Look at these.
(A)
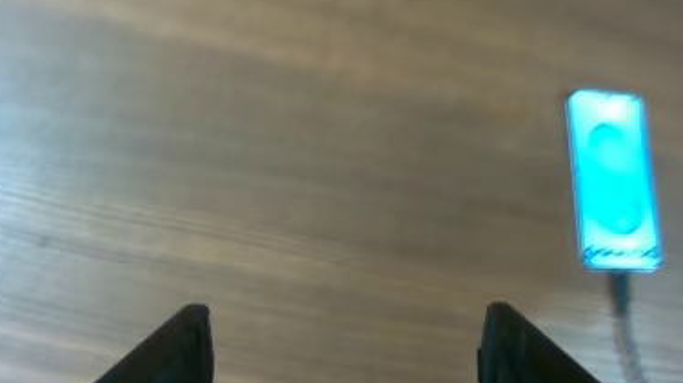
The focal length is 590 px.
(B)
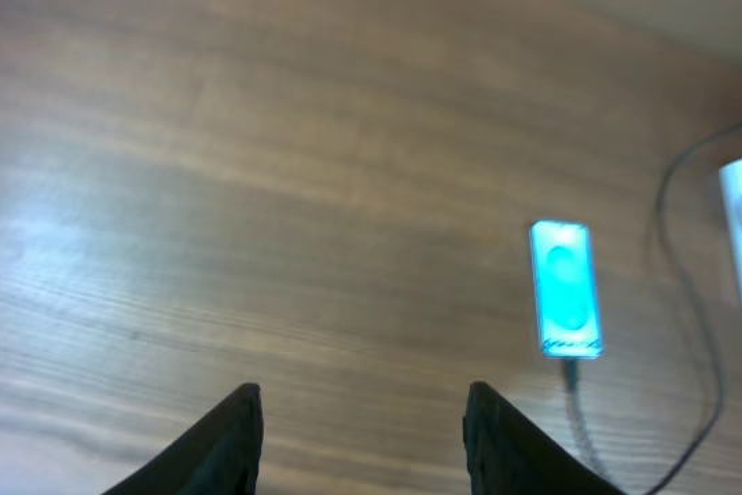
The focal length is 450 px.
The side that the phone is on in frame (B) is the right.
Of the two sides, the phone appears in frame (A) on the right.
